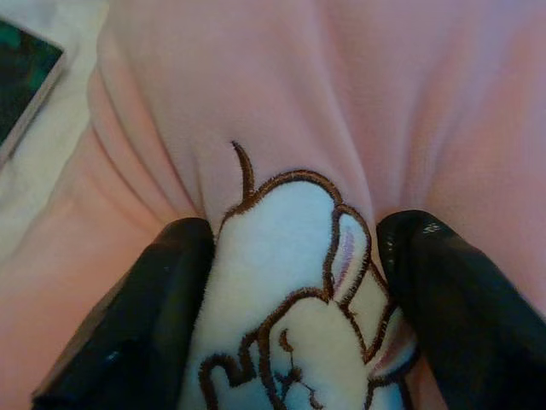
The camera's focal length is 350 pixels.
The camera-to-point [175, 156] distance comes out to 3.7 inches.
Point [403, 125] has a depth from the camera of 3.6 inches.
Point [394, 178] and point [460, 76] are 1.2 inches apart.
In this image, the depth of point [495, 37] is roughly 3.5 inches.
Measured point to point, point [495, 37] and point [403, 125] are 1.3 inches apart.
